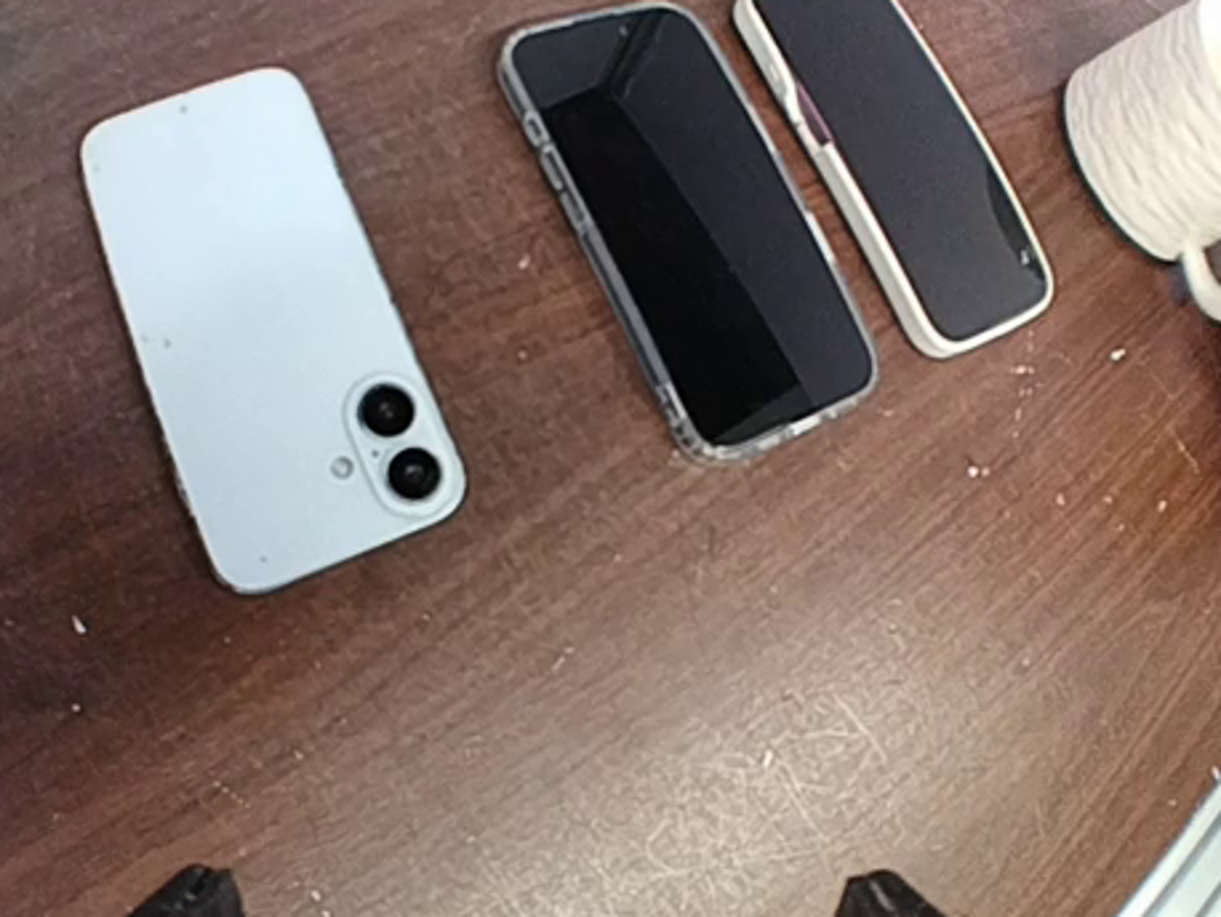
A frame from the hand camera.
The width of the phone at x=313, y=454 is 0.07 metres.
